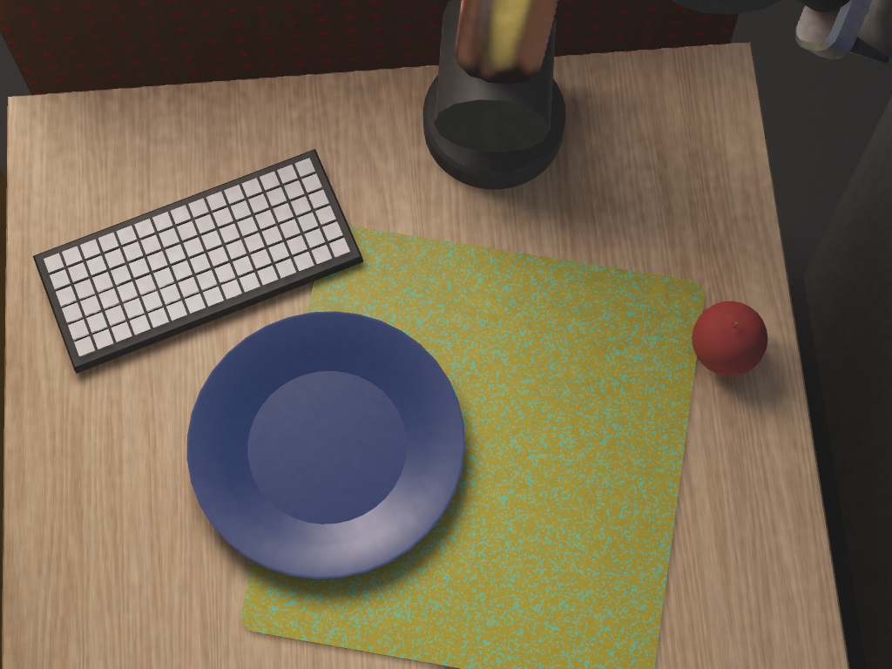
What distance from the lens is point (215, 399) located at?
5.401 ft

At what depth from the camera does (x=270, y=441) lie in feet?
5.395

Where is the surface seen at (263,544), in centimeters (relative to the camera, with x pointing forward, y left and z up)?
(159.8, 17.0, -19.6)

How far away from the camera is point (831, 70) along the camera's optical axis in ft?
8.486

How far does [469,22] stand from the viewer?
1.524 meters

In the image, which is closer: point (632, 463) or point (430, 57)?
point (632, 463)

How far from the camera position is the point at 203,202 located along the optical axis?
171.7 cm

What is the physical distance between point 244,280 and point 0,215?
1.328 ft

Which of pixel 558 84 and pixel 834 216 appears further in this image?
pixel 834 216

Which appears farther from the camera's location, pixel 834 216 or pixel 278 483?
pixel 834 216

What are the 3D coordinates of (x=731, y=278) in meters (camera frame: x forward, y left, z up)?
(1.704, -0.283, 0.056)

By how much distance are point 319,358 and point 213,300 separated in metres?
0.119

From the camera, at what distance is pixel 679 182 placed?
1.740 m

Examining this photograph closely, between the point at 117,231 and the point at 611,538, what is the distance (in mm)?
573

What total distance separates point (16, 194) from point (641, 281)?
2.089ft

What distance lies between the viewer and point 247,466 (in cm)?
163.6

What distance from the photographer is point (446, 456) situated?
1.625m
